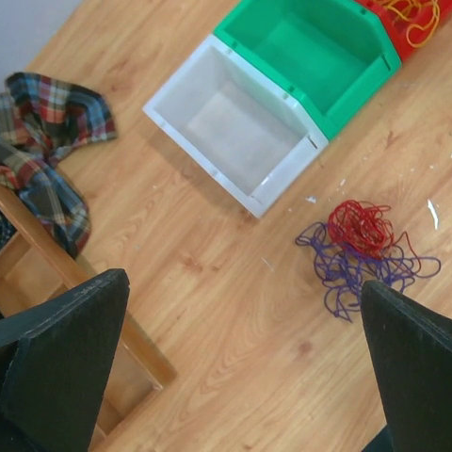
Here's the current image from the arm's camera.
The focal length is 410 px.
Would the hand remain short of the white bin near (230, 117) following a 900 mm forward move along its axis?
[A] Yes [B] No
B

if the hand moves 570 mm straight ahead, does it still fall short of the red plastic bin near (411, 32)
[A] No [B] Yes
A

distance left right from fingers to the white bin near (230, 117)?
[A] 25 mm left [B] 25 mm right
A

